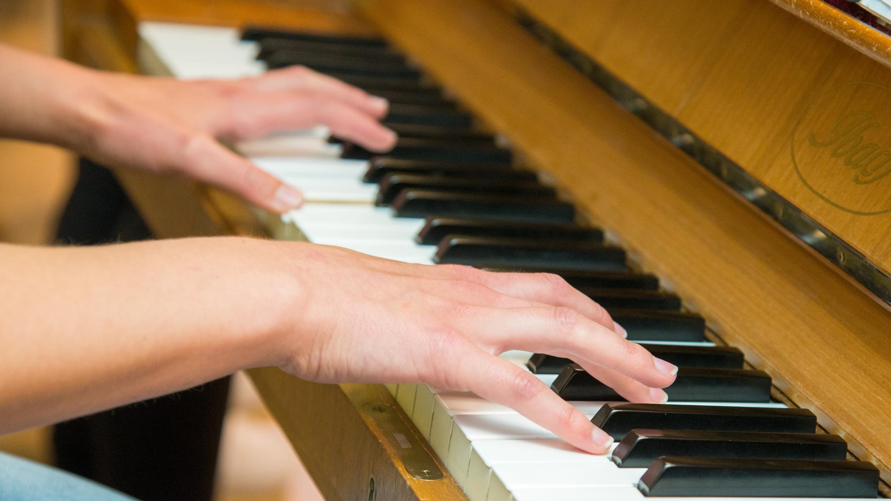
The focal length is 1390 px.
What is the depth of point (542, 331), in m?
0.52
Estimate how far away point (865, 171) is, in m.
0.55
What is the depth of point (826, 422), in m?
0.55
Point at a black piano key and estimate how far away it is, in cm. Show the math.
Position in the image: (758, 477)
Edges: (641, 477), (878, 478)
Span in pixels = sqrt((878 - 641)^2 + (478 - 477)^2) = 237 px
Real span: about 8.5 cm
Depth = focal length * real span / span in pixels = 1390 * 8.5 / 237 = 49.9 cm
